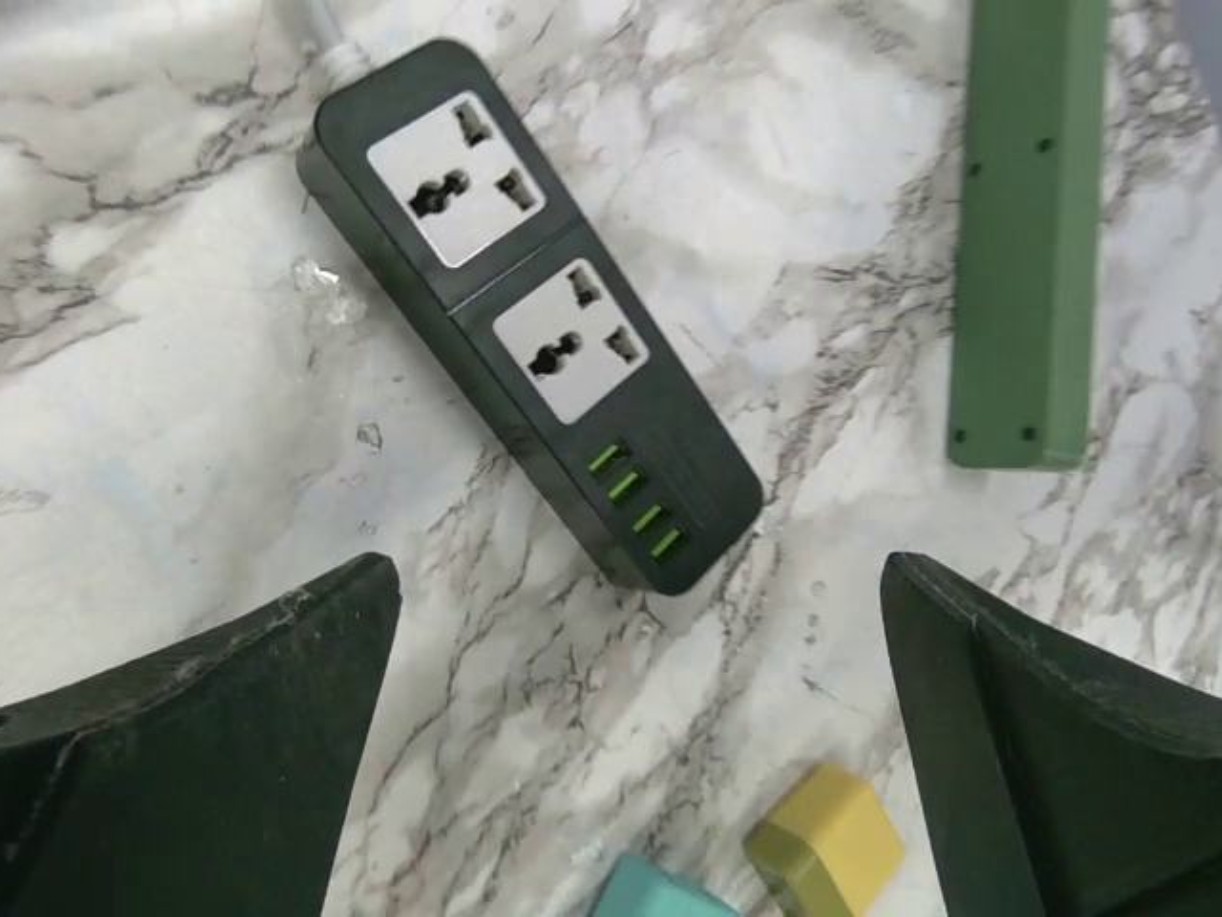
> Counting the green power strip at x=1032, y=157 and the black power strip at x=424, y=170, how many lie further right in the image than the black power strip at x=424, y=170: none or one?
One
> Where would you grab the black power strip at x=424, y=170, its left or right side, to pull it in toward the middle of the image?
Right
